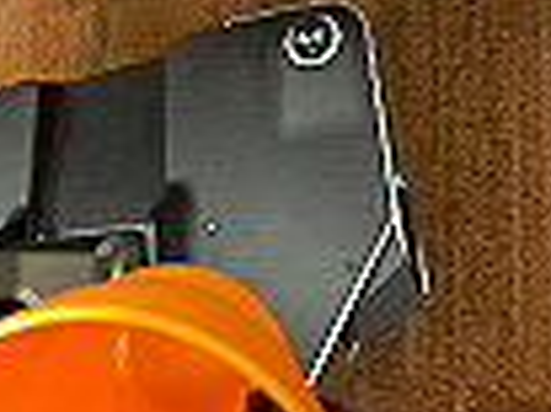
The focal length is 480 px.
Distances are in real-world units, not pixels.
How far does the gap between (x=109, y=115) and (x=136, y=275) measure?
469 millimetres

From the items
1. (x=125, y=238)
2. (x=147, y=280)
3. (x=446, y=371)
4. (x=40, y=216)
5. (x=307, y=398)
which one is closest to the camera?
(x=307, y=398)

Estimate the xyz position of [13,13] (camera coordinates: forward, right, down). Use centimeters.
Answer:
(95.8, -55.4, -41.1)

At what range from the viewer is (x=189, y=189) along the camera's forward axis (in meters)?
0.501

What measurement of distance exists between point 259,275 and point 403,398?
350mm

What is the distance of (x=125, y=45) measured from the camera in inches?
34.36

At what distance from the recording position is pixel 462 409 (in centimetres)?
67.6

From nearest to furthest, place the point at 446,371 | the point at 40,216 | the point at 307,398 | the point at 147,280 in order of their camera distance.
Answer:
the point at 307,398
the point at 147,280
the point at 40,216
the point at 446,371

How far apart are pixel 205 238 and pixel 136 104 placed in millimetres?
210

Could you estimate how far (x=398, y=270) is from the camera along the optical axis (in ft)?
1.457

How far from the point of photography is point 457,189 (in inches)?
27.76

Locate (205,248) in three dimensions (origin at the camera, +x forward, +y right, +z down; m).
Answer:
(0.484, -0.071, 0.043)

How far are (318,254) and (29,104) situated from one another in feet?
1.364

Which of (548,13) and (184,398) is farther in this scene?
(548,13)

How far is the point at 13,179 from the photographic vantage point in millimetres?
563

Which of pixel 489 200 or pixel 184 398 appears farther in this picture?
pixel 489 200

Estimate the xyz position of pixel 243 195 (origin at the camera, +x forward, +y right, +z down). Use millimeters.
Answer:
(487, -33, -11)

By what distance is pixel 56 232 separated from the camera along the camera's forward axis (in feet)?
1.792

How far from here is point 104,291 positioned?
0.137 metres

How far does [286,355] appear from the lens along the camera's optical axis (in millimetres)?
141

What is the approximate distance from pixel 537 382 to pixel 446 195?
0.853ft

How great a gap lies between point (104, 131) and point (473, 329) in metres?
0.547

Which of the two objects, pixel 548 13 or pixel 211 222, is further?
pixel 548 13
